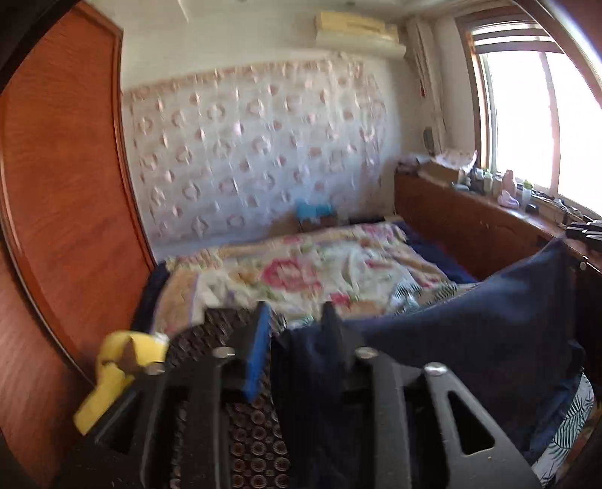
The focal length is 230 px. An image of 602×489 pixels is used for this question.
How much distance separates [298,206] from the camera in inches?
76.74

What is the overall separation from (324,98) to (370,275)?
1.506m

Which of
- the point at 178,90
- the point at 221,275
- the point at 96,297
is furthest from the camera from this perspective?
the point at 178,90

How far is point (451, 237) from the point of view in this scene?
1.471 metres

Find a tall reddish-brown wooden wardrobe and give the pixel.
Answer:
(64,210)

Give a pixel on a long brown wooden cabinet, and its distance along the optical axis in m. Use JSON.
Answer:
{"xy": [458, 229], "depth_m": 1.379}

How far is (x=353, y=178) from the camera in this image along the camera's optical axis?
6.297 feet

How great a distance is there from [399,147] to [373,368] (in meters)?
2.299

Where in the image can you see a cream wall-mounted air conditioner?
(358,27)

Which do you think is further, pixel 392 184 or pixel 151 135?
pixel 392 184

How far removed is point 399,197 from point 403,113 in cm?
84.9

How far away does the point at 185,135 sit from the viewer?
1.510 metres

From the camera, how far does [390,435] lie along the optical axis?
4.5cm

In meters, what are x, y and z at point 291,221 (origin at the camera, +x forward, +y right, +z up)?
(1.990, -0.033, 0.286)

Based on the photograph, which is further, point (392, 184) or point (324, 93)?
point (392, 184)

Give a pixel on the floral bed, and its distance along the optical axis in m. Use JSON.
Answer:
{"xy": [320, 267], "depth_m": 1.054}

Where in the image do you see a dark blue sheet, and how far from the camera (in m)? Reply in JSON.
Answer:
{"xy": [432, 255], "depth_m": 1.044}

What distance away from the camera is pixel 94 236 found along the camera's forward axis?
57.4 centimetres

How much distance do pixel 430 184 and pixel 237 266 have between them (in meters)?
1.558

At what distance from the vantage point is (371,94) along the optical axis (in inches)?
63.88

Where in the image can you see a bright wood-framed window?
(541, 120)

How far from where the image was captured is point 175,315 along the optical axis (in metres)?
0.748

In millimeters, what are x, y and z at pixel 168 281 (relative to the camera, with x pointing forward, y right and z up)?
(920, -558, -119)
